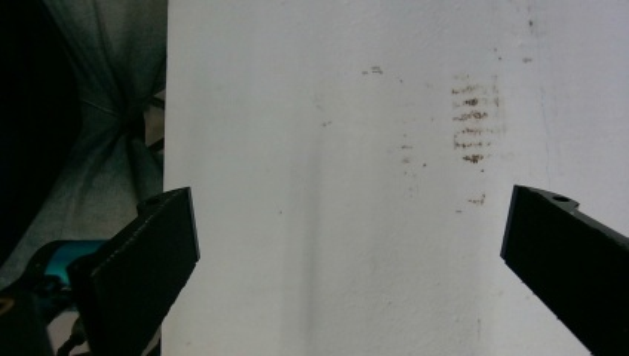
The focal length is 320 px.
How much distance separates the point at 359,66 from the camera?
0.254 metres

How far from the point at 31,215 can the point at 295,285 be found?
25.3 cm

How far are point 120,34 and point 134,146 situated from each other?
12.2 centimetres

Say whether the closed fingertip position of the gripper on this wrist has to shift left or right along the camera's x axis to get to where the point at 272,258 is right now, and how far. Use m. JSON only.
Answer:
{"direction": "left", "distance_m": 0.040}

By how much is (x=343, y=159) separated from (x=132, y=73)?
0.961 ft

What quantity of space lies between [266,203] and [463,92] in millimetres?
178

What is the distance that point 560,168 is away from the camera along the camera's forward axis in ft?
0.839

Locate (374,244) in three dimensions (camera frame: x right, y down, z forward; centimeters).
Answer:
(4.5, 5.0, 24.3)

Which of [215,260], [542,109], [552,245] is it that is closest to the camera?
[552,245]

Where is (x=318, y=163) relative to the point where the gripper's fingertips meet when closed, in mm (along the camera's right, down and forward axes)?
(-6, -17, 133)

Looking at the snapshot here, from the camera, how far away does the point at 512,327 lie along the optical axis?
24.4 centimetres

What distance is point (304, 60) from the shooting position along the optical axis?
9.91 inches

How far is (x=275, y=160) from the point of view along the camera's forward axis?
0.802 feet

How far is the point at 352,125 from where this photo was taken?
24.9 cm

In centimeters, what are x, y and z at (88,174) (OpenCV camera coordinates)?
(-22.8, -0.3, 32.4)

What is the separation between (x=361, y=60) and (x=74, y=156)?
11.82 inches

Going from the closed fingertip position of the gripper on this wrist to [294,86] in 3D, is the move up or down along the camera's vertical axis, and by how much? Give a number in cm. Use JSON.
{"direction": "up", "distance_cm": 7.7}

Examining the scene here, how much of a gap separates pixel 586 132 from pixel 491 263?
0.133 m

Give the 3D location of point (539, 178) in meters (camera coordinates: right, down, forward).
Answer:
(0.179, 0.001, 0.254)

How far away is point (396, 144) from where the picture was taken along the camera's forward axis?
0.820 feet

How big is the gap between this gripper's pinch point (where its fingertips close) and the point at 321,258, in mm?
138

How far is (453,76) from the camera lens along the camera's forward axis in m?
0.257

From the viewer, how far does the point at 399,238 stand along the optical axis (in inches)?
9.61

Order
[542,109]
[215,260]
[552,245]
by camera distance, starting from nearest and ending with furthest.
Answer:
[552,245] → [215,260] → [542,109]

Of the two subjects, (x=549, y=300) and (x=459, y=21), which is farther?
(x=459, y=21)

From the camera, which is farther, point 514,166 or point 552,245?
point 514,166
